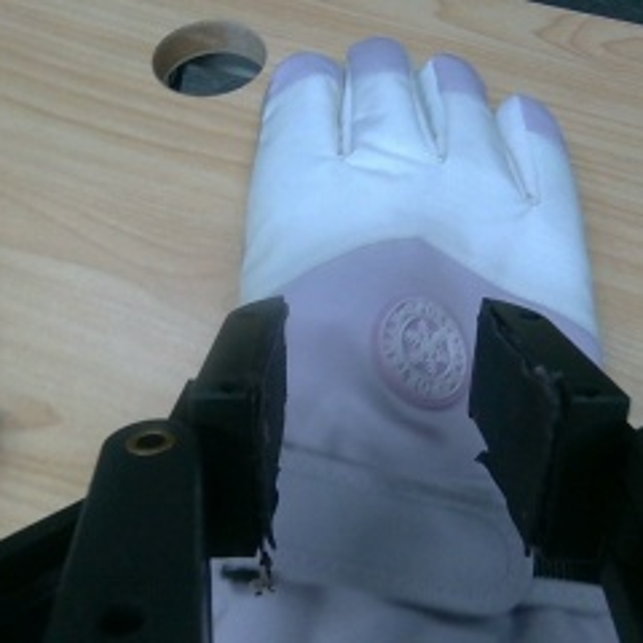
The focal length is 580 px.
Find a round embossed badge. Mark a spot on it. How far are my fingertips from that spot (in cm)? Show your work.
Where the fingertips would meet: at (369, 355), depth ≈ 11.2 cm
Round embossed badge: at (424, 360), depth ≈ 14.6 cm
Forward = object depth - fingertip depth = 14.6 - 11.2 = 3.4 cm
Right of the fingertips ≈ 1.7 cm
Down from the fingertips ≈ 0.3 cm
Straight-line distance = sqrt(forward^2 + right^2 + down^2) = sqrt(3.4^2 + 1.7^2 + 0.3^2) = 3.8 cm
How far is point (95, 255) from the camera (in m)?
0.207
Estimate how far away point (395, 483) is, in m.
0.132
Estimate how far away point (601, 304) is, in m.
0.196
